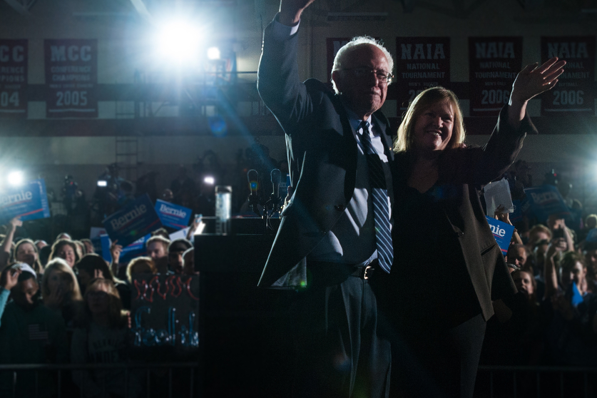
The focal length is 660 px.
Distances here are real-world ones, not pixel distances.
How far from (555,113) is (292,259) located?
54.6 inches

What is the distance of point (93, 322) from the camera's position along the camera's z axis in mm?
4666

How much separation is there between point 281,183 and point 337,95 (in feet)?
3.23

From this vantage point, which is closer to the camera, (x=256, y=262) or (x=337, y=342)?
(x=337, y=342)

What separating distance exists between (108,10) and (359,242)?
15.6 meters

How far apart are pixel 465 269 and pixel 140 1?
43.0ft

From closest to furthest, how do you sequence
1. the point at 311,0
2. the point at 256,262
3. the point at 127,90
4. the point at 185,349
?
1. the point at 311,0
2. the point at 256,262
3. the point at 185,349
4. the point at 127,90

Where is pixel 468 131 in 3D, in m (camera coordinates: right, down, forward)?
(0.69, -0.27, 2.75)

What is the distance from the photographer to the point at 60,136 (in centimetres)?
1598

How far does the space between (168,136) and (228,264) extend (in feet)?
46.1

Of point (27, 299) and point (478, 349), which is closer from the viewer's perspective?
point (478, 349)

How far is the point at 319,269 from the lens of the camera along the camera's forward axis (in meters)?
2.17

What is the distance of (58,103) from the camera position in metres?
13.4

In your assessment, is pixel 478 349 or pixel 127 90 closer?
pixel 478 349

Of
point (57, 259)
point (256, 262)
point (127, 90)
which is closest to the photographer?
point (256, 262)

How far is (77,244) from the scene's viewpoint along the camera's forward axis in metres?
6.92

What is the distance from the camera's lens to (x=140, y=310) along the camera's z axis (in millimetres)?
5087

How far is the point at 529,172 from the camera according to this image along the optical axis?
2798 millimetres

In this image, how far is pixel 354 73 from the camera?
230 cm

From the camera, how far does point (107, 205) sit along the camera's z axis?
13937 mm

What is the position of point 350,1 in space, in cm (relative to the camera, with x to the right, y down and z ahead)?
(20, -76, 260)

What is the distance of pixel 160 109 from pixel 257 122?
13.3 metres

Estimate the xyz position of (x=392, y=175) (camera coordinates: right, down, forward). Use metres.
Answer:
(0.33, -0.08, 2.38)
